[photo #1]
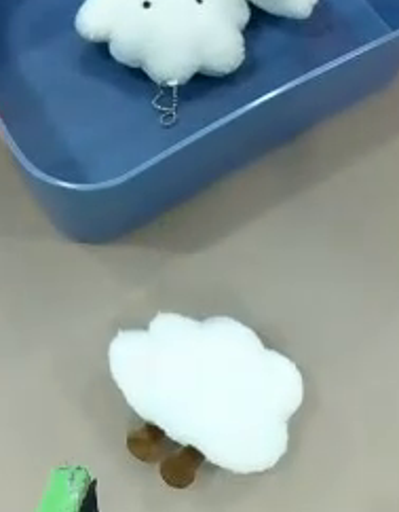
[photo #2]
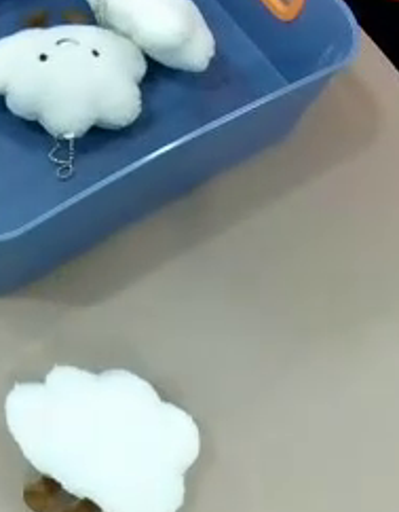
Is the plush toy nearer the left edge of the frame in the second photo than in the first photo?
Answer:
yes
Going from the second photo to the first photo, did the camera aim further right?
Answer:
no
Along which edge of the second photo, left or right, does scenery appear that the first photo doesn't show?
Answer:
right
